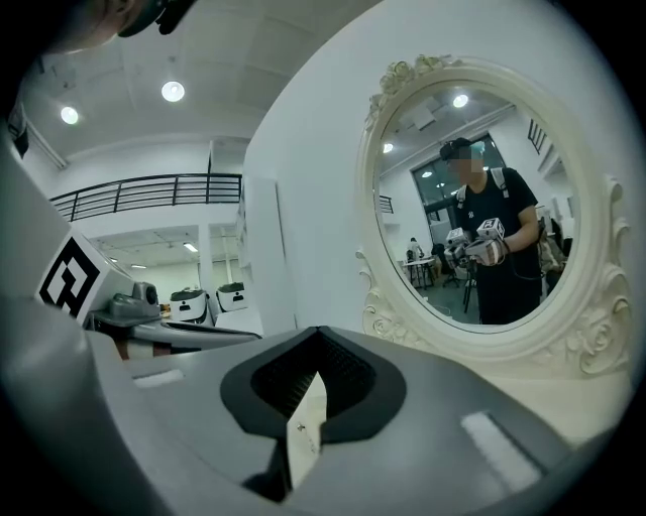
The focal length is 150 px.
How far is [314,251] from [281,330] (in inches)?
25.57

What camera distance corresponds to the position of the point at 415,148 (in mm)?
295

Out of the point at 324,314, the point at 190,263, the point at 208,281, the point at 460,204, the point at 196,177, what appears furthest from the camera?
the point at 190,263

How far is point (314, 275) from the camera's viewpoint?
2.510 feet

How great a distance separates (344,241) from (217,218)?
3.277 metres

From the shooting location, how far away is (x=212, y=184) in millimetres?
2992

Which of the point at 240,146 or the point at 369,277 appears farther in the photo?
the point at 240,146

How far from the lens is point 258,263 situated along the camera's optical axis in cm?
99.1

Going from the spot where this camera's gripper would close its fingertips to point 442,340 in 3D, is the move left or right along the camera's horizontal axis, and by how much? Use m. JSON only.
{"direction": "right", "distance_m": 0.264}

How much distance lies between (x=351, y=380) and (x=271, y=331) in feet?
3.492

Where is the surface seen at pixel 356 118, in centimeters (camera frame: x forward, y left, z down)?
(41.8, -12.1, -46.4)

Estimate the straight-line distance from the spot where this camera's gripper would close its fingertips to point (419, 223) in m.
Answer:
0.351

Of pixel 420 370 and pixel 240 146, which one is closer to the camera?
pixel 420 370

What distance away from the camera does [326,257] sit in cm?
66.4

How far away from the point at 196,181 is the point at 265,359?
4313 millimetres

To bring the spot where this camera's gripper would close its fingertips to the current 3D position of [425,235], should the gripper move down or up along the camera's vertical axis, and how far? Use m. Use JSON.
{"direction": "up", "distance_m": 0.095}

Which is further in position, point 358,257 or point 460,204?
point 358,257

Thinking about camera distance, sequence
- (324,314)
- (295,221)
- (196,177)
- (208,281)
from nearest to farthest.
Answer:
(324,314), (295,221), (208,281), (196,177)

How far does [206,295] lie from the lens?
2.211 metres

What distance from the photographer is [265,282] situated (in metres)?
0.993

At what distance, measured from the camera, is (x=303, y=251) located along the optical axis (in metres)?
0.846

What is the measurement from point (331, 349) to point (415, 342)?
0.365 meters

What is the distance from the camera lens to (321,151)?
616 millimetres

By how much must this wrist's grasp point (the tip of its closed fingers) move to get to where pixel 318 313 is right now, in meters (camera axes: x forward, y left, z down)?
(0.651, 0.009, 0.263)

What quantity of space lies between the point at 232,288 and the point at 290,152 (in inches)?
84.16

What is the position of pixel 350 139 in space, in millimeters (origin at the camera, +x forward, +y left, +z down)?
(459, -102, -398)

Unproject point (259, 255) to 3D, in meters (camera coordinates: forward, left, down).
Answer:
(1.002, 0.421, 0.018)
